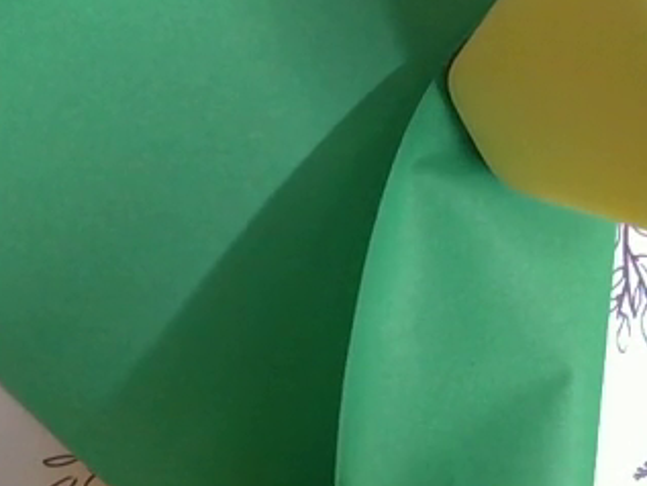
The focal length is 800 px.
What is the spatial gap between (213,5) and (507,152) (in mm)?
35

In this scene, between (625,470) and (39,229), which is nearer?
(39,229)

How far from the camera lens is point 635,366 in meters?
0.10

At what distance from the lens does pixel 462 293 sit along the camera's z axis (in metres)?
0.09

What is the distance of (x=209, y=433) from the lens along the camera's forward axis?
3.54 inches

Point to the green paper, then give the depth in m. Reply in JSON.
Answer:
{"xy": [68, 72], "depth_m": 0.082}

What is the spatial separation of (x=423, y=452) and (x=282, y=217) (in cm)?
3.3

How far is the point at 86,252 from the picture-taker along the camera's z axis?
0.278 ft

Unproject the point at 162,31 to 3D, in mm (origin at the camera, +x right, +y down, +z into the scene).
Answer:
(-17, -22, 84)

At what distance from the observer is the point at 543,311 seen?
0.10m

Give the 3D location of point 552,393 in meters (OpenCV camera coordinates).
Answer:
(0.028, 0.018, 0.098)

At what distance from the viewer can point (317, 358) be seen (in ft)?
0.30

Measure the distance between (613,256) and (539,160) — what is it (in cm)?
2.6

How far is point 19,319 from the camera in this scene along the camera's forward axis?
0.275 ft

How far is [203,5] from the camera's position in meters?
0.09

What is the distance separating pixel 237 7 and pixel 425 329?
0.04 m
